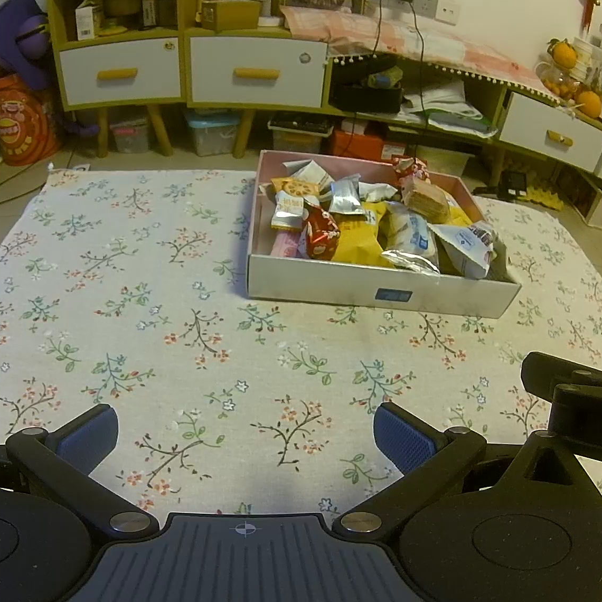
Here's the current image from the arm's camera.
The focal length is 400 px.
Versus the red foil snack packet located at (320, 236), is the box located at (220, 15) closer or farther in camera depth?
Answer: Farther.
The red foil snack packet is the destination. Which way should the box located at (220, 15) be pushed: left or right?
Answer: Right.
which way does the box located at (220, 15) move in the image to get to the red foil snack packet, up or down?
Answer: Down.
